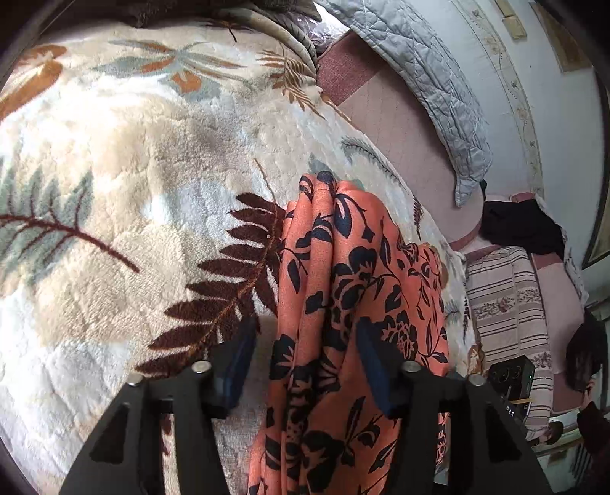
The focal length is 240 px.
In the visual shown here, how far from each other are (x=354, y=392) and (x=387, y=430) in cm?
5.1

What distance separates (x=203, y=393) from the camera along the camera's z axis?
0.217 feet

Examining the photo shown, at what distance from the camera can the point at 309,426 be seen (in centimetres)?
9.6

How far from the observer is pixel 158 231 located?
0.319ft

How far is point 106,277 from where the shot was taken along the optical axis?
0.243 ft

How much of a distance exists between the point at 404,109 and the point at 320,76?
0.641 ft

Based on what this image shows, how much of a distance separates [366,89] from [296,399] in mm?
528

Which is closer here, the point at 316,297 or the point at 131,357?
the point at 131,357

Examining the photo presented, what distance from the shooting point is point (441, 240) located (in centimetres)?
61.3

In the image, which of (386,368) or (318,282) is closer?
(386,368)

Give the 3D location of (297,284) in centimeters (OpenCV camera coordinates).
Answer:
(-0.4, 1.3, 13.4)

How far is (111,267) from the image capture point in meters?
0.077

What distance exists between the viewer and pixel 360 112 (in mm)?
423

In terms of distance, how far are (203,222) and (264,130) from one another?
0.125 metres

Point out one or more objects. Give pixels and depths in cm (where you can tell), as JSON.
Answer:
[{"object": "dark cloth", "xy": [522, 224]}, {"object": "grey quilt", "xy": [438, 87], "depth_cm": 30.1}, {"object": "striped cushion", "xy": [507, 316]}, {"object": "pink sheet", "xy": [389, 125], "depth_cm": 43.7}]

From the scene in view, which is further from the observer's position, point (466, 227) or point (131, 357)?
point (466, 227)

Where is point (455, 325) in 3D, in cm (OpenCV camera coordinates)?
(36.7, 15.5, 46.6)

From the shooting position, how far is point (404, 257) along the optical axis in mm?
212
